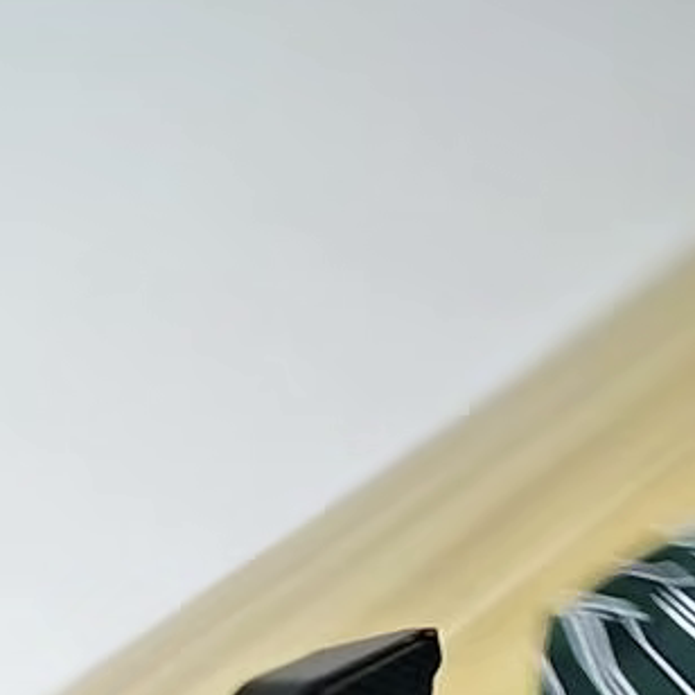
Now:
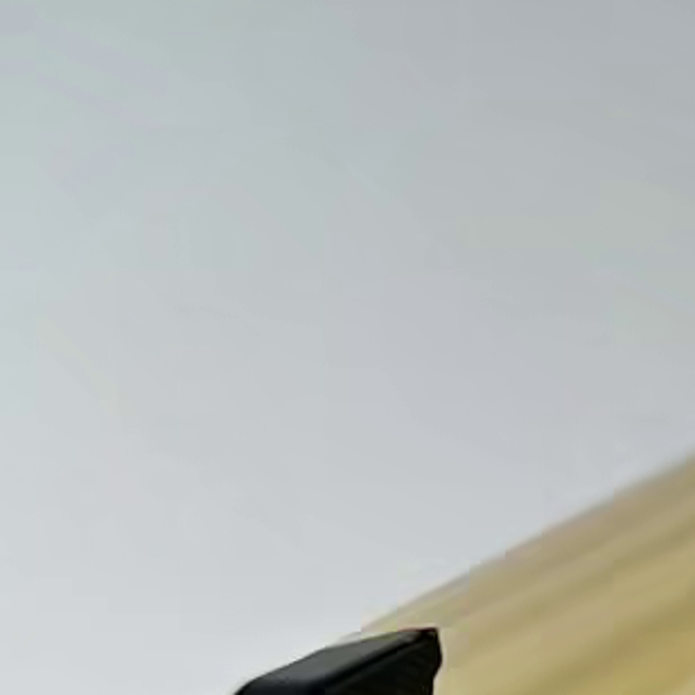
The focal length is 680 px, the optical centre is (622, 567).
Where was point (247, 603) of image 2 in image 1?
out of view
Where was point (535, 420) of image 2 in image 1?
[212, 432]
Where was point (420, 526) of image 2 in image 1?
[98, 563]
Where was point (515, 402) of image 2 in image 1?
[183, 416]
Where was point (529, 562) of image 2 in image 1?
[236, 579]
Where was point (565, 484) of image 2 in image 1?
[262, 492]
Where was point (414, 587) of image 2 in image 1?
[106, 630]
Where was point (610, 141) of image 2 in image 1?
[229, 138]
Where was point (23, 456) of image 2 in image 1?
out of view
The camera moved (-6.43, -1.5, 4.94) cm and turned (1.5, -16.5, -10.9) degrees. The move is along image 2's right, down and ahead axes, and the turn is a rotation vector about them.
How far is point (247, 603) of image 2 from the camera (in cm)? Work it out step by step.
Match in image 1: out of view, so can't triangulate
Depth ≈ 58.3 cm
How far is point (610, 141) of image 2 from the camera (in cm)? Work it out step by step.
Match in image 1: (229, 138)
Lens distortion: small
Corrected for the turn = (229, 138) rotated by (-1.5, 16.5, 10.9) degrees = (535, 160)
Parallax in x = 535 − 610 = -75 px
Pixels from centre = 535 − 622 = -87 px
Depth = (focal length × move right − pixels from centre × move ahead) / parallax = (680 × (-6.43) − (-87) × 4.94) / (-75) = (-4372.4 − (-429.78)) / (-75) = -3942.62 / (-75) = 52.6 cm
